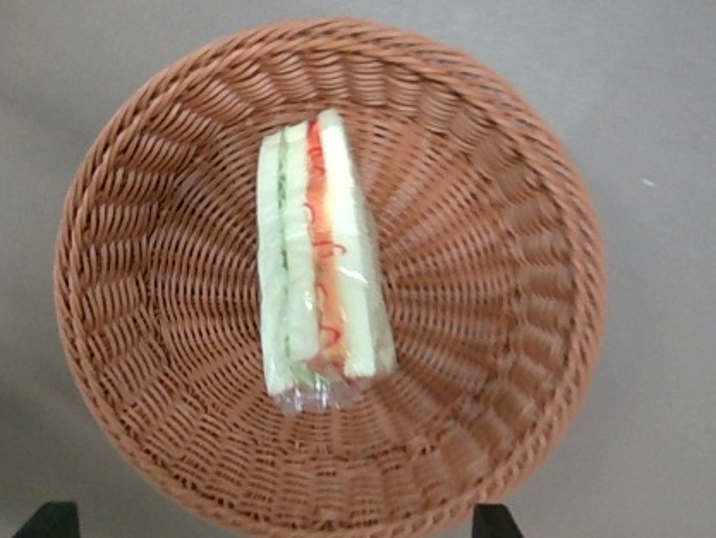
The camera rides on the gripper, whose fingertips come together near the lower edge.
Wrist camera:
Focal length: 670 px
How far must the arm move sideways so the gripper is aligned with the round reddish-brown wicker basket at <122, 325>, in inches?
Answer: 4.3 inches left.
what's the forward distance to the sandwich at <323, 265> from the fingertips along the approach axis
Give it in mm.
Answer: 149 millimeters.
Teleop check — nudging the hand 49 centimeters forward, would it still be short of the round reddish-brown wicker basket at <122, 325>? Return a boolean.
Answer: False
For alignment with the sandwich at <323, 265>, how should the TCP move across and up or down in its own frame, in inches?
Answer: 0.4 inches right, then 1.7 inches up.
